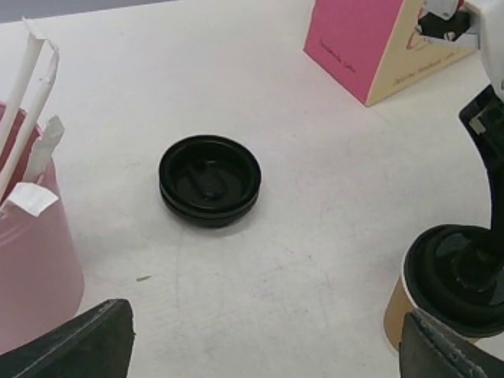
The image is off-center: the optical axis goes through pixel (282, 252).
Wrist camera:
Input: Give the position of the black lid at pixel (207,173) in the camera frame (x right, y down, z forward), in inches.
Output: (-2.7, -2.8, 20.2)
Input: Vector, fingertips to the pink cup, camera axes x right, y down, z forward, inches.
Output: (-6.5, 0.0, 7.5)
